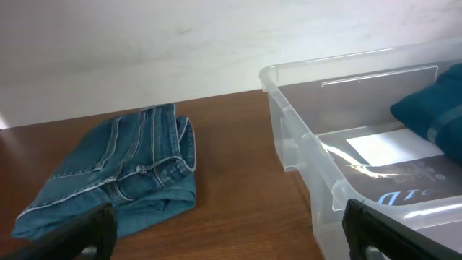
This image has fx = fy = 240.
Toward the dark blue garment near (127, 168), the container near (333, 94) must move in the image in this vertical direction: down.
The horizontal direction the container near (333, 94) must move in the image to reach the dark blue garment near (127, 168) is left.
